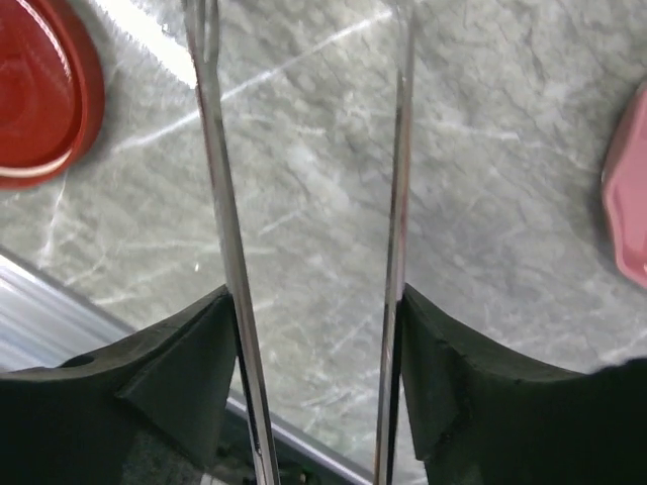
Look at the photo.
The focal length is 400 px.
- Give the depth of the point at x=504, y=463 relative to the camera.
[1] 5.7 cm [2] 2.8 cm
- 1
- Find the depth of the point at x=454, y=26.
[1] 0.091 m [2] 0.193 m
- 2
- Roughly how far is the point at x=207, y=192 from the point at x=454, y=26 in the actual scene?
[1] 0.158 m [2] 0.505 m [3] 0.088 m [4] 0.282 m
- 1
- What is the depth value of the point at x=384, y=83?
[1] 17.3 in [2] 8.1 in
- 2
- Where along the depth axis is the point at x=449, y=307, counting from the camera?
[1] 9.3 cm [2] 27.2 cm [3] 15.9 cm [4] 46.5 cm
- 2
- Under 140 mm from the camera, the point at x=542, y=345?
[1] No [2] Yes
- 1
